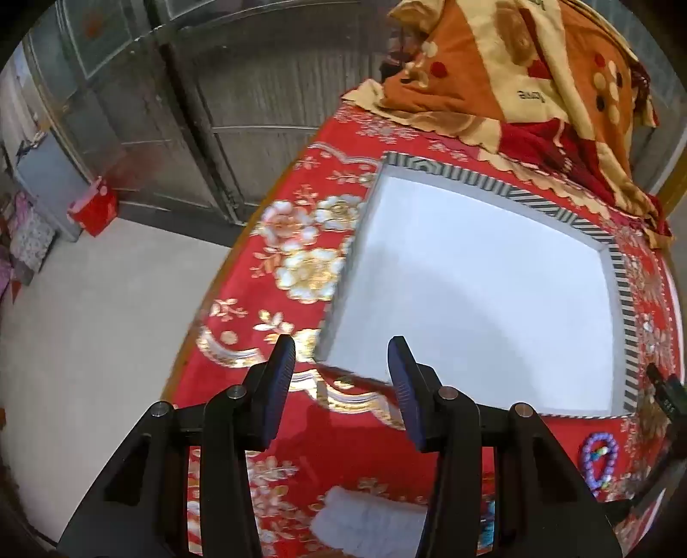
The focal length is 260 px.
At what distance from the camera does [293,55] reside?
0.513 metres

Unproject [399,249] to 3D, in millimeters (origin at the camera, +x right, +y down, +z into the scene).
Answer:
(55, -29, 240)

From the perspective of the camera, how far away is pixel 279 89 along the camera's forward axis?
62.7cm

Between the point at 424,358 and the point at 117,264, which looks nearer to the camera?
the point at 424,358

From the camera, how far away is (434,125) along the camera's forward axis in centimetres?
33.8

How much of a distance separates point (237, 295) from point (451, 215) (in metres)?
0.227

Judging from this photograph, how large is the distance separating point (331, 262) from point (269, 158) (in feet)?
2.790

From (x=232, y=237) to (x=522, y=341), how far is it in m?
1.348

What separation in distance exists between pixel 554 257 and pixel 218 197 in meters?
1.306

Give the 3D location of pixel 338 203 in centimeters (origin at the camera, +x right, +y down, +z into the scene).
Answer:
(-0.2, -8.3, 27.4)

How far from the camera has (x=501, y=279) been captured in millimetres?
220

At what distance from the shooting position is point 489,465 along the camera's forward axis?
0.483 ft

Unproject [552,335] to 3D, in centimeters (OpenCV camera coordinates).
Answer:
(20.5, 5.3, 18.9)

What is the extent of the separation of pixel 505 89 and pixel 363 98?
25.8 centimetres

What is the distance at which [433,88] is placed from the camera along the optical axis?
0.340 m

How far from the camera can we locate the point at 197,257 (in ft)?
4.157

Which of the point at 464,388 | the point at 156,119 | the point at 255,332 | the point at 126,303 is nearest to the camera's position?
the point at 464,388

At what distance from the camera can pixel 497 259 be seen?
230 mm

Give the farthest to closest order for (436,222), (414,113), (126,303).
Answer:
1. (126,303)
2. (414,113)
3. (436,222)

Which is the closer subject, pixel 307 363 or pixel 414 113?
pixel 307 363

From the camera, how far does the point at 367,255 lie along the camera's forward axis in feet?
0.779

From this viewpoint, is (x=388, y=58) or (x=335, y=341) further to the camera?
(x=388, y=58)

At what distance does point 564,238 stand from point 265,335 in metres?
0.357
